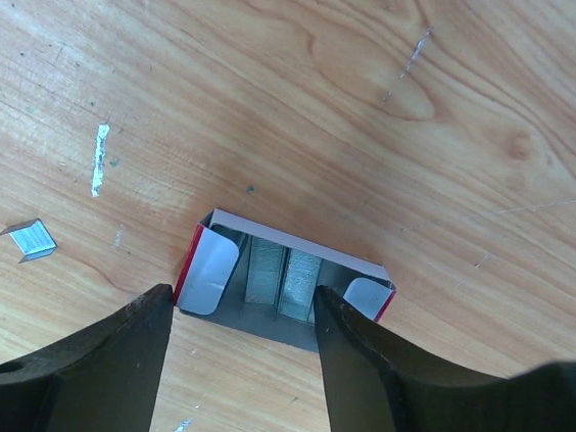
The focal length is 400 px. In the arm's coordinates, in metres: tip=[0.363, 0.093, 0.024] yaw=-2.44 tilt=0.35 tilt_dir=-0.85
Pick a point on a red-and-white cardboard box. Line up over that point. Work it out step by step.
Red-and-white cardboard box: pixel (213, 278)
Where the gripper would land: (242, 290)
Error right in the picture: about -0.009 m
Error up in the picture: about 0.011 m
Picture right, in the arm's axes = (cos(yaw), sin(yaw)) = (cos(-2.44), sin(-2.44)) = (-0.764, -0.645)
Picture up, in the arm's axes = (-sin(yaw), cos(yaw)) = (0.645, -0.764)
Move = error right * picture right + error up * picture up = -0.009 * (-0.764, -0.645) + 0.011 * (0.645, -0.764) = (0.014, -0.003) m
New position = tip + move = (0.363, 0.093) + (0.014, -0.003) = (0.377, 0.090) m
Length of the move = sqrt(0.014^2 + (-0.003)^2) = 0.014 m
Lined up already (within 0.02 m)? 0.014 < 0.02, so yes
